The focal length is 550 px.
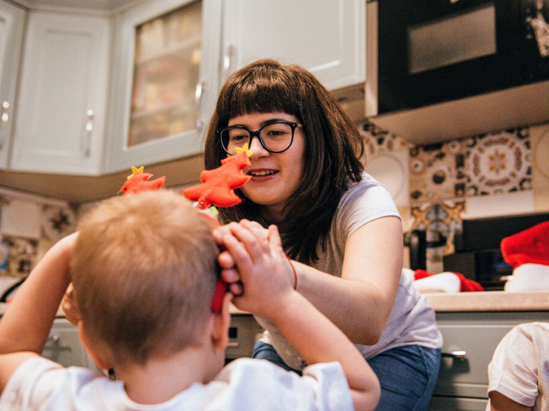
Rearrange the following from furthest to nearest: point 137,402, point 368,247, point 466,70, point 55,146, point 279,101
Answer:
point 55,146, point 466,70, point 279,101, point 368,247, point 137,402

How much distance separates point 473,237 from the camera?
1.76 meters

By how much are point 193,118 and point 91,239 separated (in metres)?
1.75

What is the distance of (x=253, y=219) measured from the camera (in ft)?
3.60

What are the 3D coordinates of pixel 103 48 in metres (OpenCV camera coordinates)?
(-0.80, -0.74, 2.56)

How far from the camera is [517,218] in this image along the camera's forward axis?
1.69 metres

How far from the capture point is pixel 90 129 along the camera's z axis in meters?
2.45

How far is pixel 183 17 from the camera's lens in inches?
94.3

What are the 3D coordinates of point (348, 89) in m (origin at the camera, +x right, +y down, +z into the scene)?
(0.25, -0.40, 1.88)

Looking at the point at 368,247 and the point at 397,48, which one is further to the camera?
the point at 397,48

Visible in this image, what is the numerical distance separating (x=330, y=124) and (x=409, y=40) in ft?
2.77

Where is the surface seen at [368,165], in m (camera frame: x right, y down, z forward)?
(0.37, -0.16, 2.15)

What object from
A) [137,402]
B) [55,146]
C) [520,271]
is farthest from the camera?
[55,146]

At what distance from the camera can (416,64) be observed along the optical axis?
172cm

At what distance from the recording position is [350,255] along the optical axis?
0.87m

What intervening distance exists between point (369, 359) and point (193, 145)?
53.0 inches

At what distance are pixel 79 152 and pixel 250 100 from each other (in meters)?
1.64

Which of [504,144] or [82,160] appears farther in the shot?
[82,160]

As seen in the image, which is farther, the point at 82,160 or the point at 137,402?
the point at 82,160

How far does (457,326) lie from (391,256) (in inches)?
22.3

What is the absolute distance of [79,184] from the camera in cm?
262

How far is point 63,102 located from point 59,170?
1.09 feet

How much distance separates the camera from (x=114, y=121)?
247 centimetres
